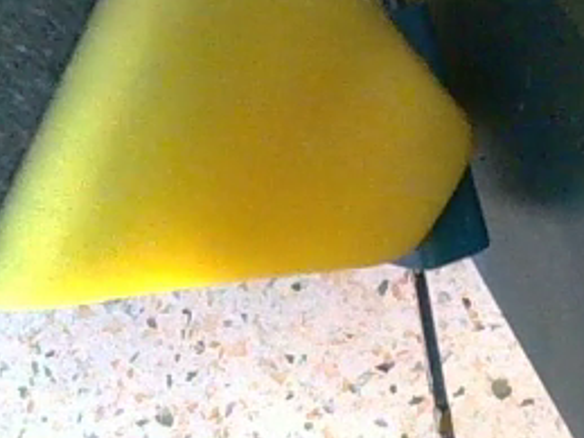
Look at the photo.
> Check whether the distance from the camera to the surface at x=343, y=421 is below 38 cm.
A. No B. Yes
B
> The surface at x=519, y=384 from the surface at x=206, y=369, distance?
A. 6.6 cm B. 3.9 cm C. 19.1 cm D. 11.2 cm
A
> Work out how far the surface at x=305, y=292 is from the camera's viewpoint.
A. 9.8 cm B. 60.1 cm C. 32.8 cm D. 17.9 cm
D
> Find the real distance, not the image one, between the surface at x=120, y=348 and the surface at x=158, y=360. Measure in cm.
1.1 cm.
